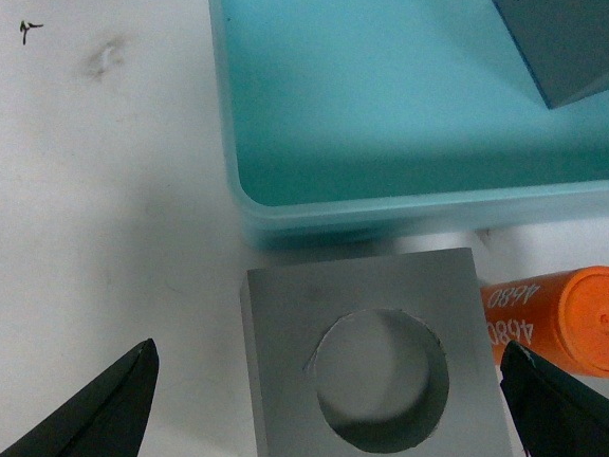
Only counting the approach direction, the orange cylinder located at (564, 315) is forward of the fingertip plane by 5.4 cm.
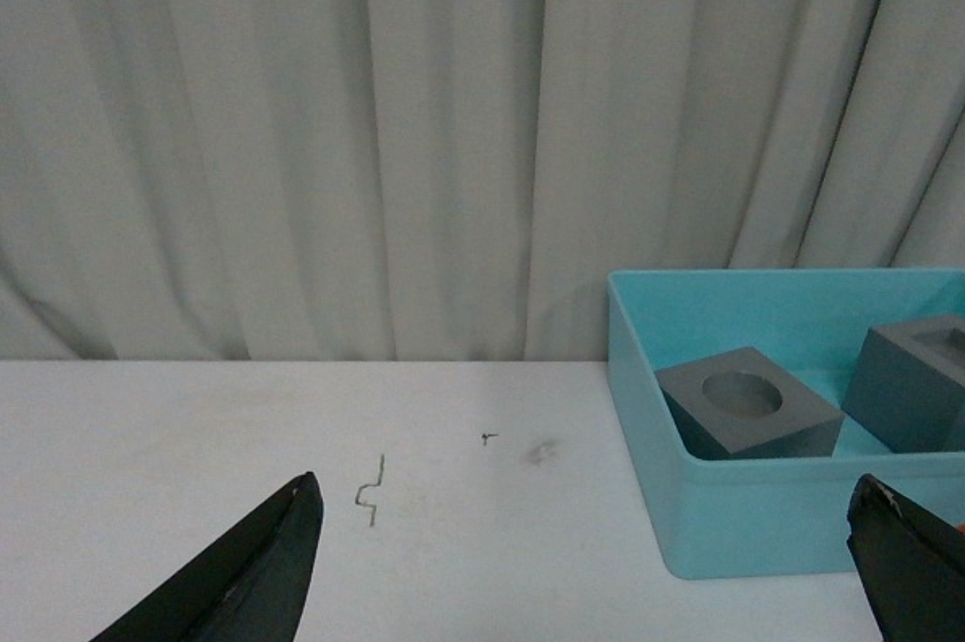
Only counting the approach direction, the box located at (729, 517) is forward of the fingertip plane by 18.9 cm.
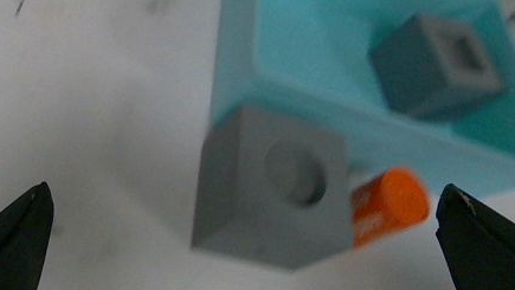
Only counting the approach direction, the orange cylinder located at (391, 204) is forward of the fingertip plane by 18.0 cm.
